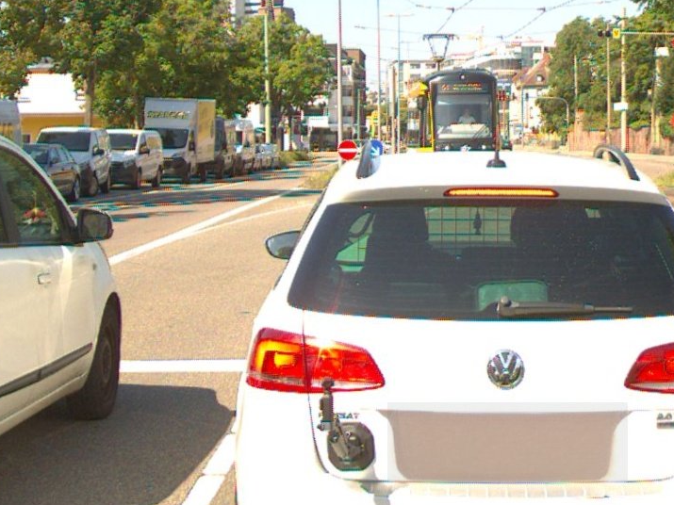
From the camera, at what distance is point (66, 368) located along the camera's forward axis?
7.42 metres

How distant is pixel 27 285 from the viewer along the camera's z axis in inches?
266

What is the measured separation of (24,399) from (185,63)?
60.3 meters

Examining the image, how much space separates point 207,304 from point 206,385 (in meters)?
4.65

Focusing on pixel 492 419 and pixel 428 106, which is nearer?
pixel 492 419

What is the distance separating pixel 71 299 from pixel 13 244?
873mm

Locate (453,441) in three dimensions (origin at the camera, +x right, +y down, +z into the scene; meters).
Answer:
(0.35, 0.54, 4.59)

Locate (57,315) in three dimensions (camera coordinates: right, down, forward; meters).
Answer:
(-1.29, 0.27, 7.25)

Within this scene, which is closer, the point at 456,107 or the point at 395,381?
the point at 395,381

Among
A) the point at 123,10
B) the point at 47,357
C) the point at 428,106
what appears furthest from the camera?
the point at 123,10

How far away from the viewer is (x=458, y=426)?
4469mm

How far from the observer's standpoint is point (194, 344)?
11436mm

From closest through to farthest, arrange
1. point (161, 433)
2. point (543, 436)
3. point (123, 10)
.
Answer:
point (543, 436) → point (161, 433) → point (123, 10)

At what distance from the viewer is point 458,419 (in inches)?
175

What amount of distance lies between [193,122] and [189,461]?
52419 millimetres

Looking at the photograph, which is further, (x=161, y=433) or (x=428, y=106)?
(x=428, y=106)

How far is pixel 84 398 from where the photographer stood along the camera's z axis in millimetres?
8254

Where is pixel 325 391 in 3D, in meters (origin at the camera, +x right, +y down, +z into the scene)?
(-0.03, 0.39, 4.53)

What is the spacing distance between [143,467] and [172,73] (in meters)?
58.6

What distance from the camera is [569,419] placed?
4.47m

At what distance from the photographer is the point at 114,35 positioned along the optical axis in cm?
5530

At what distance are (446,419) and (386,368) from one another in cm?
36

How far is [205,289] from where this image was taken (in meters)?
15.6
